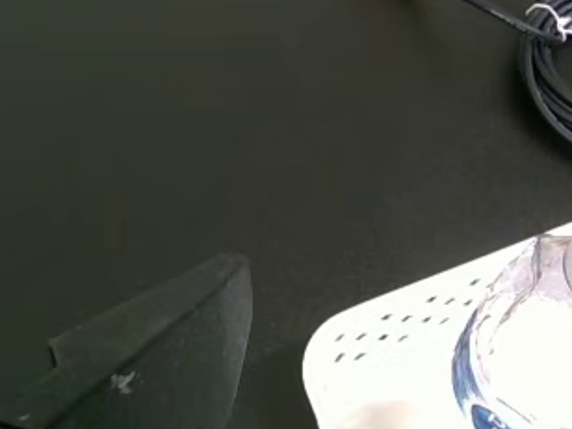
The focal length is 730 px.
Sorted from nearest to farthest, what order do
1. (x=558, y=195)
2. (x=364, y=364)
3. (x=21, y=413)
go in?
(x=21, y=413)
(x=364, y=364)
(x=558, y=195)

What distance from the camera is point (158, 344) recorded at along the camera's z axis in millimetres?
80

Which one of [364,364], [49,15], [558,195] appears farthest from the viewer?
[49,15]

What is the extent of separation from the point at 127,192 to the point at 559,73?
0.294 meters

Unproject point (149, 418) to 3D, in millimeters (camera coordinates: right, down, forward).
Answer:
(-13, 21, 79)

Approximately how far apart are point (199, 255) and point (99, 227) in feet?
0.185

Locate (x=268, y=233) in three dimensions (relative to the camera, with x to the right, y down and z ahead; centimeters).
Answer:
(-0.9, 1.0, 41.3)

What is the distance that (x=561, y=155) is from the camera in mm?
441

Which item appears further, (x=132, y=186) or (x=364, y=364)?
(x=132, y=186)

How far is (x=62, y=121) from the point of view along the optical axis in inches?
17.93

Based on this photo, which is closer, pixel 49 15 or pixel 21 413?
pixel 21 413

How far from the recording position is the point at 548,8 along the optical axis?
1.548 ft

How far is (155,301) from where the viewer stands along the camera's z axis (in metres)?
0.090

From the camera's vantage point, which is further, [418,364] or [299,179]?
[299,179]

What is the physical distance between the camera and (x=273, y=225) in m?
0.415

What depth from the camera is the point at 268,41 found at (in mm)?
493

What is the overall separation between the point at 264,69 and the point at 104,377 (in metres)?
0.422

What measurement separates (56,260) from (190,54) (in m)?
0.161

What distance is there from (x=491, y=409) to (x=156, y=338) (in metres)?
0.166

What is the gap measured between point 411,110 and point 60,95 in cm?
21.5

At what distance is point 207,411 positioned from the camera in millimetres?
94

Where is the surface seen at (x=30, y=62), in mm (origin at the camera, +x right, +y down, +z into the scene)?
(-157, -96, 481)

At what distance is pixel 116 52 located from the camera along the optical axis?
19.13 inches
